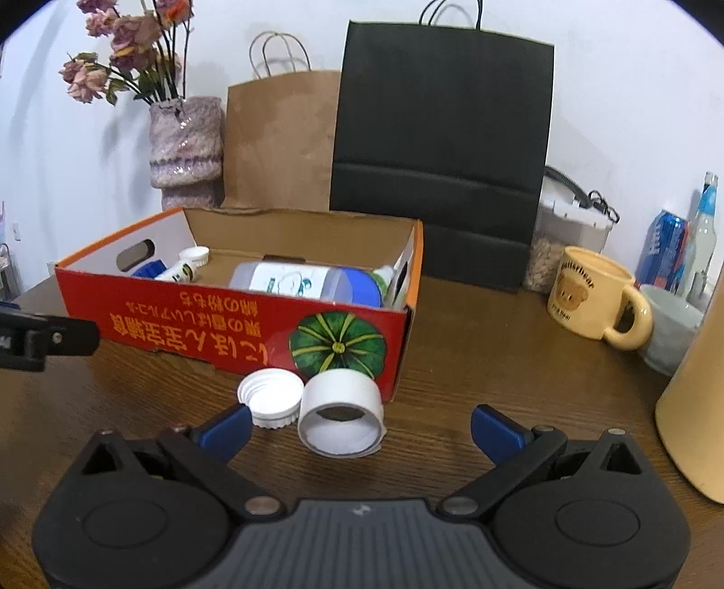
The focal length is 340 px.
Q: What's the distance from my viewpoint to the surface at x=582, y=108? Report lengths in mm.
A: around 345 millimetres
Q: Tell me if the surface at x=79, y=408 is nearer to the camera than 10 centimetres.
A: no
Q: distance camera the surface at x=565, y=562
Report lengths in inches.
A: around 1.4 inches
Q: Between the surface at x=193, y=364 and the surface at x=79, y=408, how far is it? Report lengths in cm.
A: around 10.3 centimetres
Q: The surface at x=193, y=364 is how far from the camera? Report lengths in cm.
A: around 23.6 centimetres
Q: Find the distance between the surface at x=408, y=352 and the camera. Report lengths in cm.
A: around 27.6 centimetres
